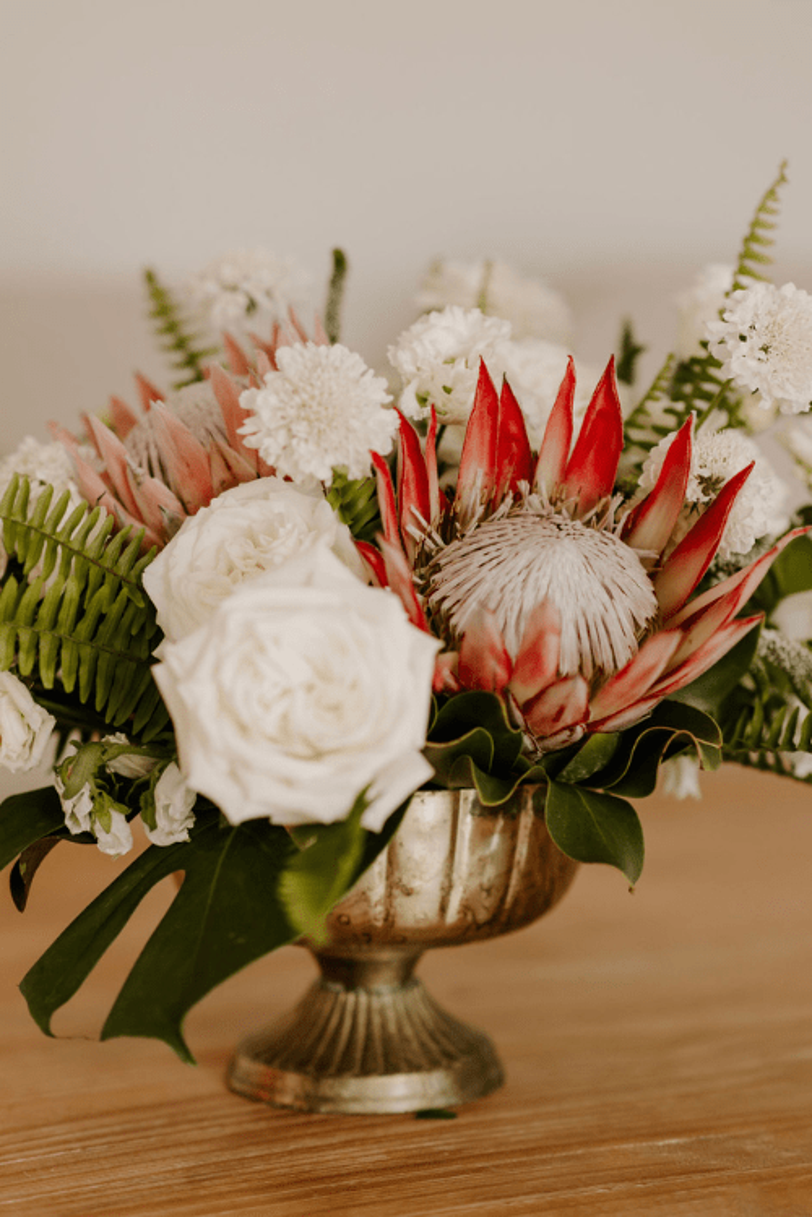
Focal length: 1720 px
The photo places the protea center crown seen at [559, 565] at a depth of 0.611m.
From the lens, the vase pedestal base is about 0.703m away.
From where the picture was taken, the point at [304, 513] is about 0.600m away.
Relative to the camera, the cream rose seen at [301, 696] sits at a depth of 0.539m.
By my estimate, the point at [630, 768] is 0.626m from the camera.
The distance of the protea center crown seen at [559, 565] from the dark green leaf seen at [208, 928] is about 0.176m.
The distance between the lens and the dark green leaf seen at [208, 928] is 0.561m.
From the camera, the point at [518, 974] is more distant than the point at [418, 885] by 0.206m.
